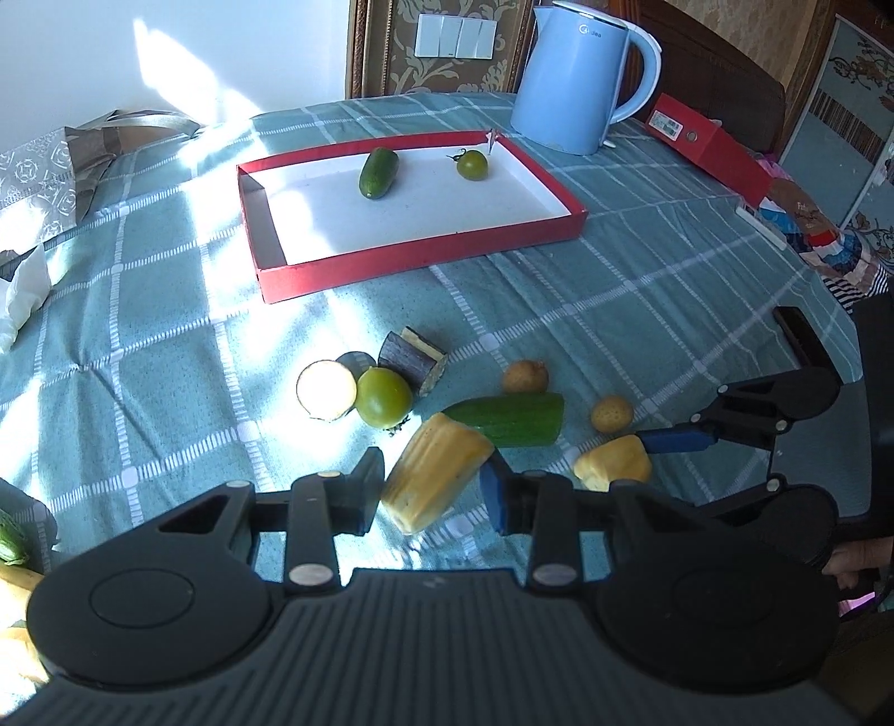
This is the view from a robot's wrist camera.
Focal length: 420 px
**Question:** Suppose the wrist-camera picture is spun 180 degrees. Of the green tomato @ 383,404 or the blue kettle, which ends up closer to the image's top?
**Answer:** The green tomato.

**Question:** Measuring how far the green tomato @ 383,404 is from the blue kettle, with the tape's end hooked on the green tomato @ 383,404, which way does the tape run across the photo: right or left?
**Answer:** Right.

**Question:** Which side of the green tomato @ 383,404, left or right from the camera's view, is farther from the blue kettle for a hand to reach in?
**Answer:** Left.

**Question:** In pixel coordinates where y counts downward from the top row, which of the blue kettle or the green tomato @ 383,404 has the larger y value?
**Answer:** The green tomato.

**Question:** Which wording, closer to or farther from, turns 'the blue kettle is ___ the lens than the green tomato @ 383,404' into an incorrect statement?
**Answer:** Closer to.

